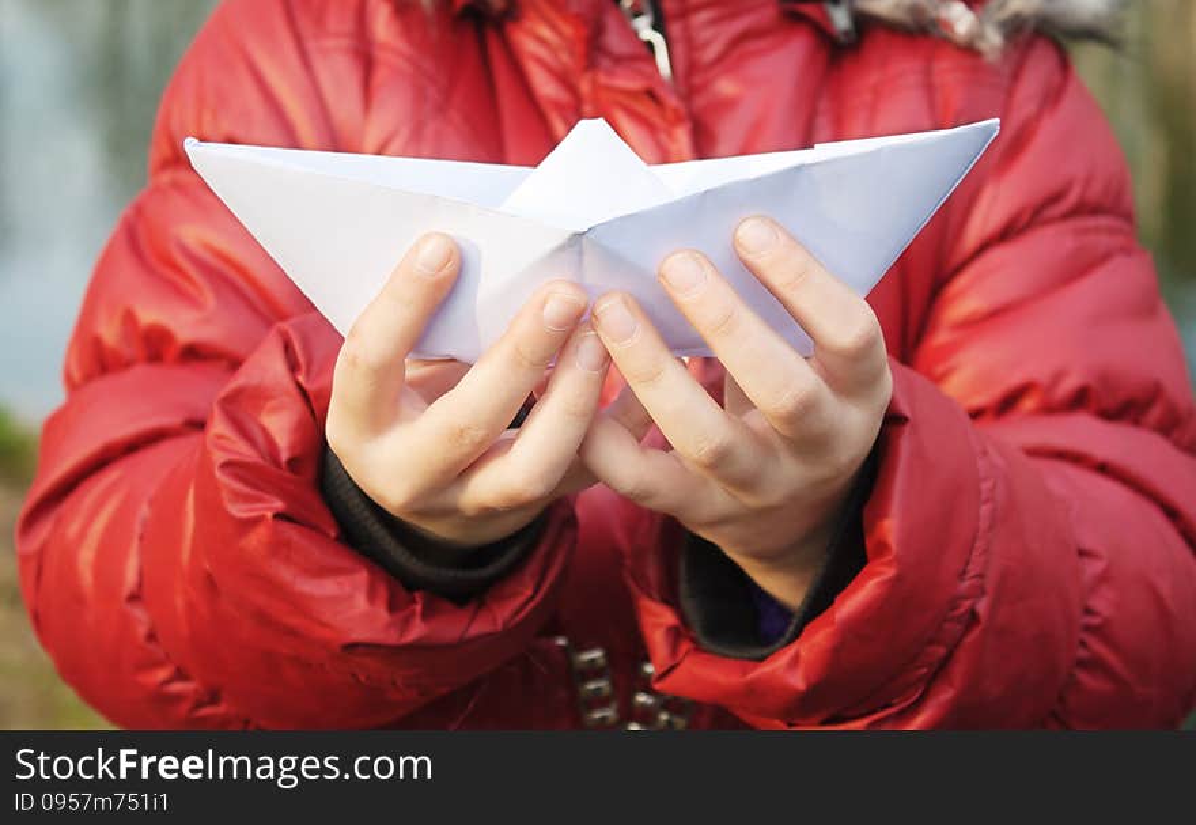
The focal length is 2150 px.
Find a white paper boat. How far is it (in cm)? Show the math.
Location: (582, 218)
Edge pixels: (250, 229), (946, 196)
Apparent size = √((946 − 250)² + (229 − 196)²) = 697 px
Real size ≈ 18.0 cm
Distance = focal length × real size / apparent size = 2150 × 18.0 / 697 = 55.5 cm
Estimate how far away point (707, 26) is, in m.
0.79
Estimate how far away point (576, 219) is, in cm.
54.7
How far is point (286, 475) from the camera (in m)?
0.62
